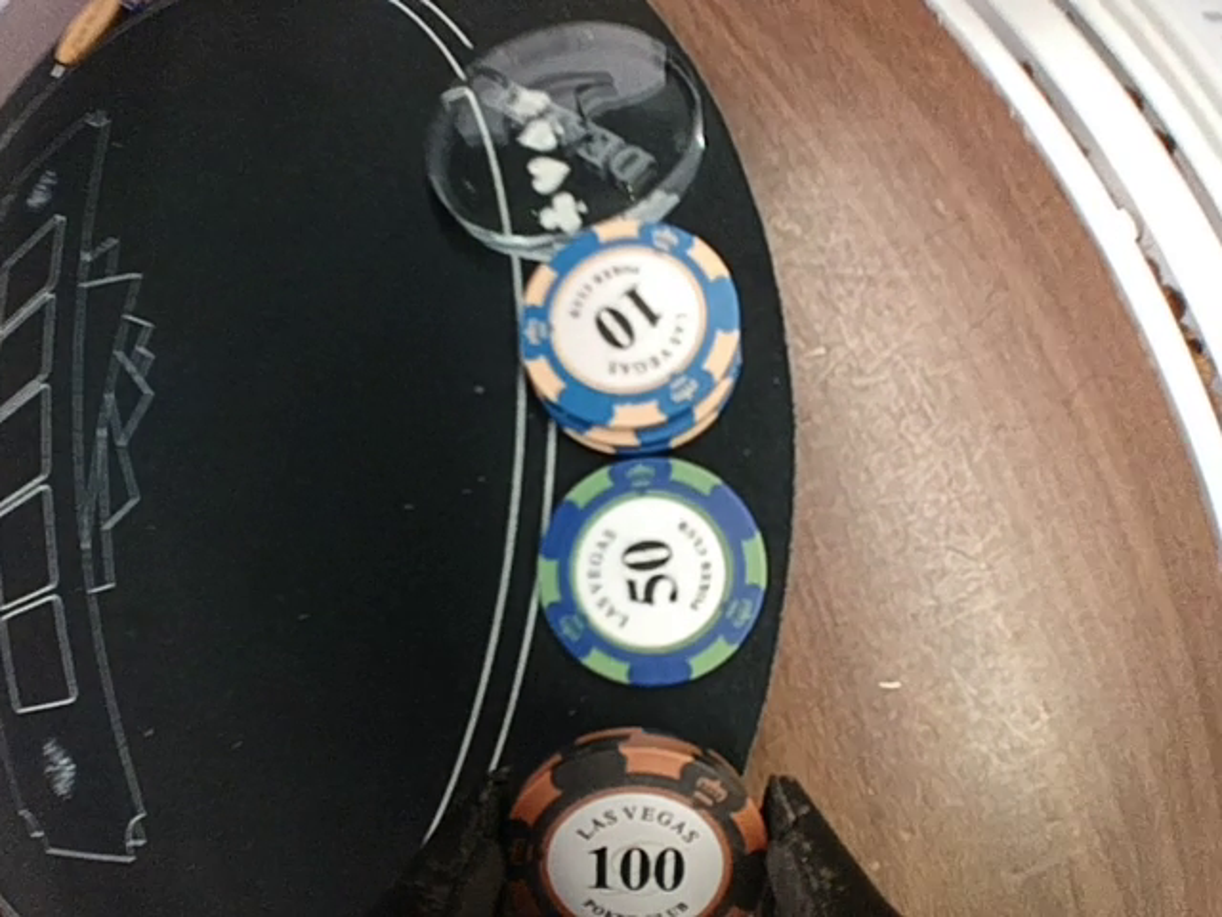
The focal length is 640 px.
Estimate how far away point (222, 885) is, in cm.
12.2
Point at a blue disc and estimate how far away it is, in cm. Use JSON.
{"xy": [652, 558], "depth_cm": 10.9}
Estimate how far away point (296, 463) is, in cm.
13.0
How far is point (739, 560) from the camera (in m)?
0.107
